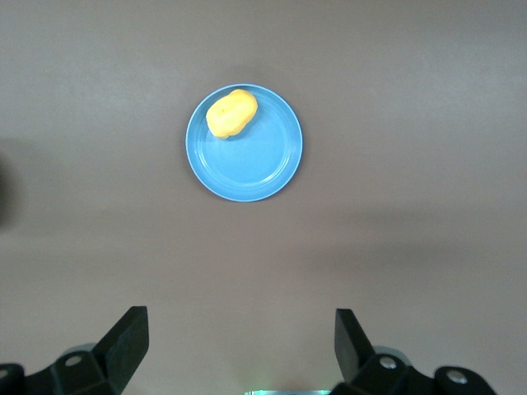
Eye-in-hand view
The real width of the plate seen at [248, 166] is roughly 20.0 cm.
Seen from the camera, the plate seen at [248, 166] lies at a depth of 56.7 cm.
